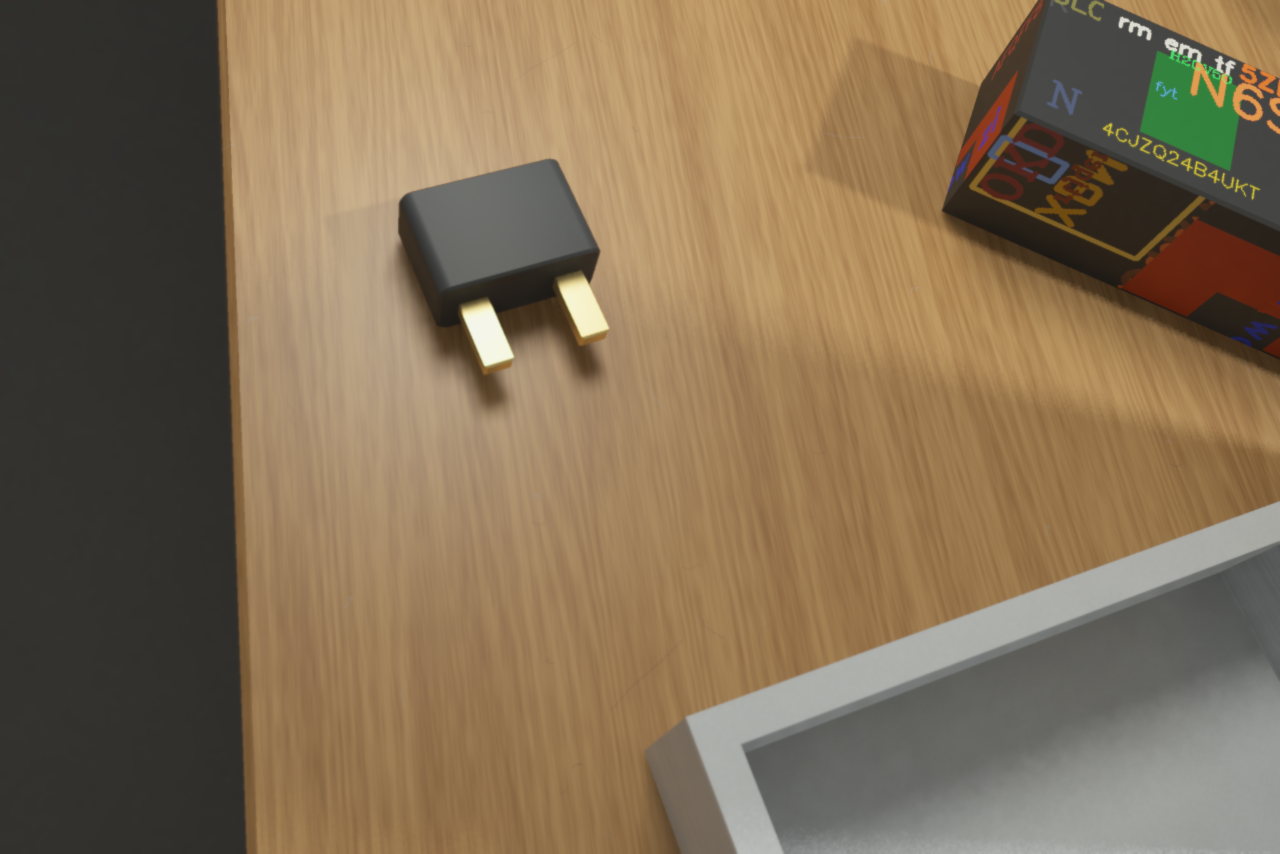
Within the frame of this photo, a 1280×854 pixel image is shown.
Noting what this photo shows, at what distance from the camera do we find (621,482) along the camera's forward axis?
25.1cm

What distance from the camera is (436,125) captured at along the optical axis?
27.9 centimetres

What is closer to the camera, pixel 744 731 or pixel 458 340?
pixel 744 731

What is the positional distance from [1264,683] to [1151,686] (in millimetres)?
28

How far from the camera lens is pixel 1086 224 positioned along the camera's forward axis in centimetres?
28.4

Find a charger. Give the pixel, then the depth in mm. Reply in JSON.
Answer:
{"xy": [502, 253], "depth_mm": 248}

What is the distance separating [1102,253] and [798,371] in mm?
85

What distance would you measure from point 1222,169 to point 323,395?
20.6 cm

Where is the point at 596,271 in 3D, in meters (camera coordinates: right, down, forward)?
(-0.010, -0.036, 0.271)

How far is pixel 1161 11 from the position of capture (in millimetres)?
346

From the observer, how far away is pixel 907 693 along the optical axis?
0.241 m

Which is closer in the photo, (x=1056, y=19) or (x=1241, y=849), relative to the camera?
(x=1241, y=849)

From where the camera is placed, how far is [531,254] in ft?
0.818

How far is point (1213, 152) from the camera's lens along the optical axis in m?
0.270

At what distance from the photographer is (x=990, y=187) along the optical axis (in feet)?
0.935

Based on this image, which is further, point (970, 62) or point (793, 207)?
point (970, 62)

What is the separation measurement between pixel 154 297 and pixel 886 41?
80.1cm

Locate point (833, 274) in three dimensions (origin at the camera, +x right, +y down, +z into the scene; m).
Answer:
(0.047, -0.037, 0.284)
